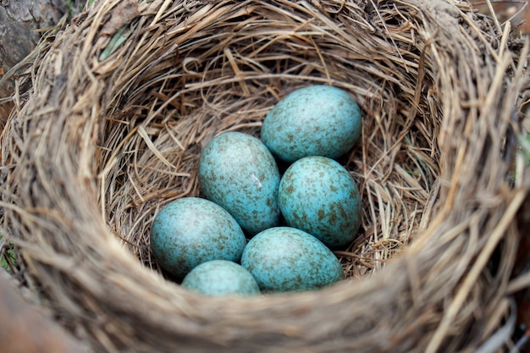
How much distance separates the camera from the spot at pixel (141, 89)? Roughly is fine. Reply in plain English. Around 225 millimeters.
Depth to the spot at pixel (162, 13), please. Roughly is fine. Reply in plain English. Roughly 217 millimeters.
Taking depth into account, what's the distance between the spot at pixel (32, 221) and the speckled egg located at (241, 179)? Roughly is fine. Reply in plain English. Roughly 58 millimeters in a straight line.
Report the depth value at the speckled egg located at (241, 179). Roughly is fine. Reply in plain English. About 216 millimeters.
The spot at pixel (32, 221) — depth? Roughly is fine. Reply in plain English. It's about 181 millimeters away.
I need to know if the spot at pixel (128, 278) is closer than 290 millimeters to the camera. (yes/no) yes
